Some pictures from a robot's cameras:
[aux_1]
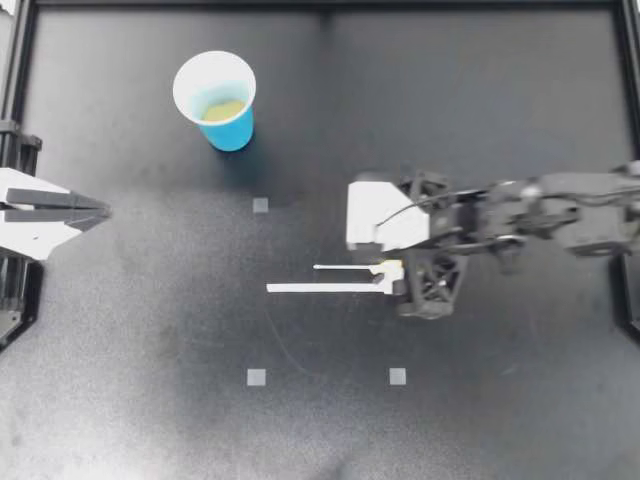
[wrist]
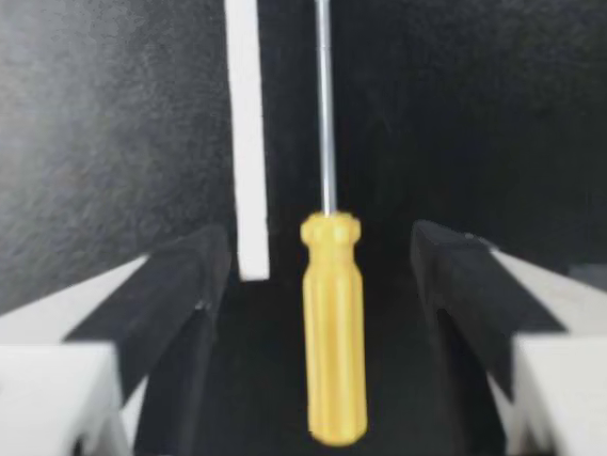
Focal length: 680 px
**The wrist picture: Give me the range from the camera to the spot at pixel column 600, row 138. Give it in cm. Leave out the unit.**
20.9

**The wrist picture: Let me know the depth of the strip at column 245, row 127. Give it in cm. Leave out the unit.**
21.0

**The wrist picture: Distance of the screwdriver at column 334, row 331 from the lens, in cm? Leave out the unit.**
20.3

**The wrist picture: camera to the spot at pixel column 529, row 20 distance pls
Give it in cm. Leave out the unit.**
20.6

